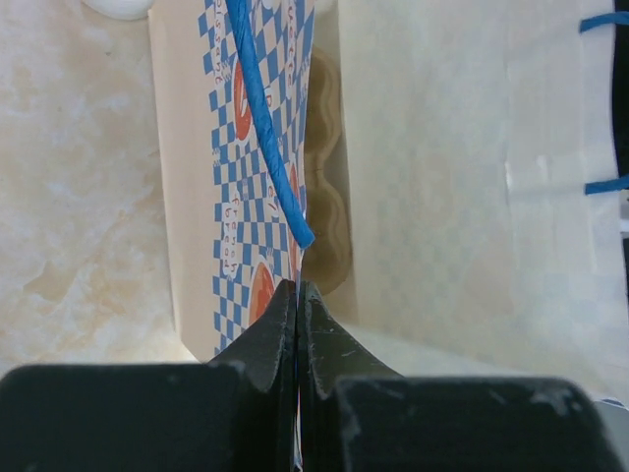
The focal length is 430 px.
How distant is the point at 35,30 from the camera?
33.8cm

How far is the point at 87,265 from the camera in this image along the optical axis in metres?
0.35

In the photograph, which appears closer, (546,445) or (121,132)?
(546,445)

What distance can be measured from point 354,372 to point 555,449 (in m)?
0.05

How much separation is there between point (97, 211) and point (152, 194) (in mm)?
48

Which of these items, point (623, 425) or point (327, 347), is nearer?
point (327, 347)

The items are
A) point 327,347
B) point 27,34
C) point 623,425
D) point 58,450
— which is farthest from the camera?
point 623,425

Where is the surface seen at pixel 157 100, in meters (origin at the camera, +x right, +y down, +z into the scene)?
(-0.139, -0.120, 0.370)

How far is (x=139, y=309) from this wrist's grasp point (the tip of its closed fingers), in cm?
27.0

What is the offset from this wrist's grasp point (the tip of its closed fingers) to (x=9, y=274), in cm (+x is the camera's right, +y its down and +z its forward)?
(-24.2, 1.2, 18.3)

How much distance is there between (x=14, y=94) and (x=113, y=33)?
0.10 meters

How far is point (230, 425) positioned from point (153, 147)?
379mm

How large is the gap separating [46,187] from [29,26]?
133mm

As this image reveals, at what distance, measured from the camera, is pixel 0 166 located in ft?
1.08

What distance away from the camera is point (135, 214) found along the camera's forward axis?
0.37 meters

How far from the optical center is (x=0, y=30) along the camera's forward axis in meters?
0.33

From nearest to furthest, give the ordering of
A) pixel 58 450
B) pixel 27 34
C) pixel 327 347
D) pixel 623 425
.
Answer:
pixel 58 450
pixel 327 347
pixel 27 34
pixel 623 425

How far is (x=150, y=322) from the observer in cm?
37.2

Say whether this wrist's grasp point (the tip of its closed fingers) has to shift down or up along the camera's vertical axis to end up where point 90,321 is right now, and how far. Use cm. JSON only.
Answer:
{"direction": "down", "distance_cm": 5.4}

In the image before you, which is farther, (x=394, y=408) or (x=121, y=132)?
(x=121, y=132)

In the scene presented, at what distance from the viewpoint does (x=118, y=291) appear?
363 mm

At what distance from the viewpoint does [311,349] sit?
0.09 m

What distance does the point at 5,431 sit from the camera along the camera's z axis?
2.9 cm

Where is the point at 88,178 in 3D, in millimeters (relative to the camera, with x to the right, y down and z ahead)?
(-193, -49, 354)

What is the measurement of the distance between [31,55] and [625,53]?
58.3 cm

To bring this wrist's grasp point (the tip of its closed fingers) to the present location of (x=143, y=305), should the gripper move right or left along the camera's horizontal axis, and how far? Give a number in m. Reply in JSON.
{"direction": "left", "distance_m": 0.146}

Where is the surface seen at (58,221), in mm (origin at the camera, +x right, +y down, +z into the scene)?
(-215, -12, 345)
